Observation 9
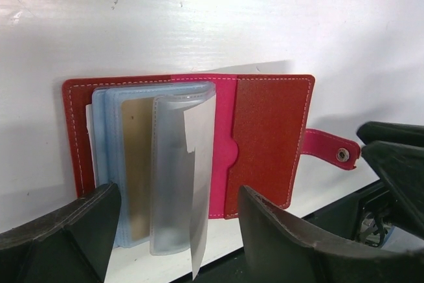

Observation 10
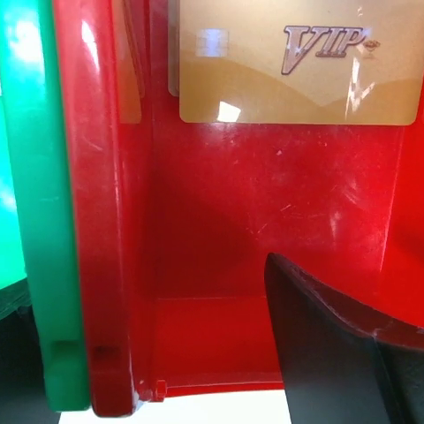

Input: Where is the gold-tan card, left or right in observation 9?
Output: left
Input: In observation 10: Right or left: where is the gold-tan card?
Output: right
